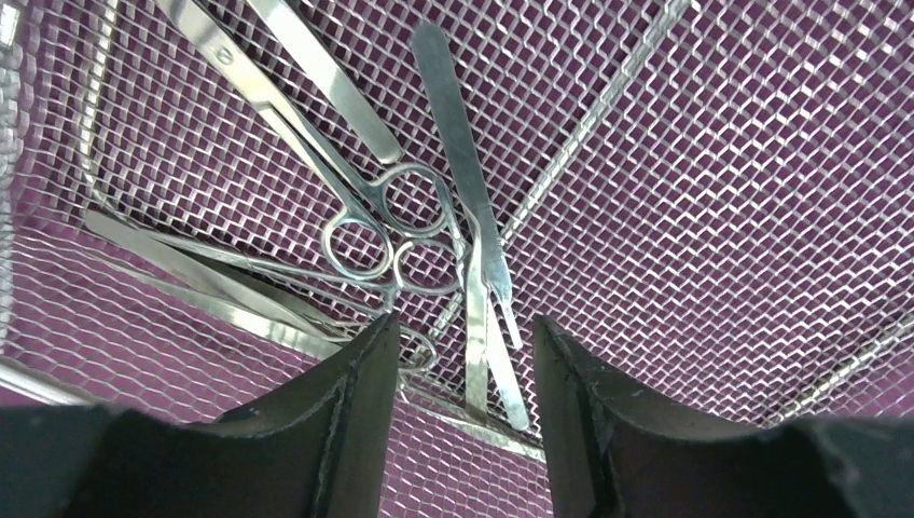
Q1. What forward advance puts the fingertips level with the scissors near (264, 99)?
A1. 5.9 centimeters.

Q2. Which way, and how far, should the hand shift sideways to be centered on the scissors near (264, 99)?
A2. Left 6.7 centimeters.

